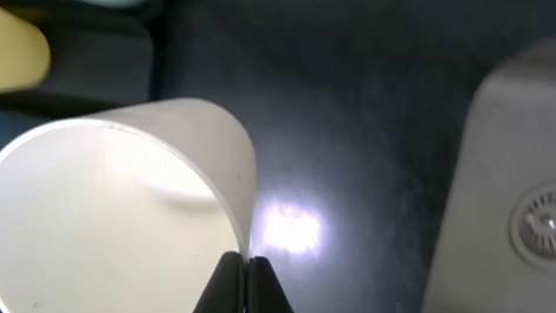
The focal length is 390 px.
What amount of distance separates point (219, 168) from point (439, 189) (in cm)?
27.0

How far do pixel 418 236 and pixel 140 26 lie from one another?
29.3cm

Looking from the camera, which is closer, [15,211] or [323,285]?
[15,211]

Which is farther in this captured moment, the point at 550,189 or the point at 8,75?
the point at 550,189

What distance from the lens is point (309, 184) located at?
334mm

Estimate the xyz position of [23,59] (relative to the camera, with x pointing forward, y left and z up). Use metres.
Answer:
(0.276, 0.196, 0.074)

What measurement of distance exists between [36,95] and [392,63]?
0.31m

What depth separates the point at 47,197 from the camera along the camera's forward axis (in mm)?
118

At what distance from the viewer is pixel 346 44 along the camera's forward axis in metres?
0.32

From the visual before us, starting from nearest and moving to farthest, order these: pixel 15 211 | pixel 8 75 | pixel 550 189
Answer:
pixel 15 211
pixel 8 75
pixel 550 189

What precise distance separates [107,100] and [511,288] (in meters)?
0.38

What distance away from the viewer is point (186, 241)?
15.0 centimetres

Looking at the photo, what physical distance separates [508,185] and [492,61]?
0.327 ft

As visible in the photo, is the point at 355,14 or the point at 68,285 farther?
the point at 355,14

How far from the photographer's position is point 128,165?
0.15 metres

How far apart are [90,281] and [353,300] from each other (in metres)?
0.27

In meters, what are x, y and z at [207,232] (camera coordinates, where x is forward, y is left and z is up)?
(0.151, 0.028, -0.030)

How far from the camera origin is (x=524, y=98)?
318 mm

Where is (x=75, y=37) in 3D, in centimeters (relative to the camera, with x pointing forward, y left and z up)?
(31.9, 17.7, 10.4)

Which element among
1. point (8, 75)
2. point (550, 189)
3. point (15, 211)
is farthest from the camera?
point (550, 189)

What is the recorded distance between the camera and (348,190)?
33.3cm

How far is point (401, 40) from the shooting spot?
1.035ft

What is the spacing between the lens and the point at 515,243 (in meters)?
0.33
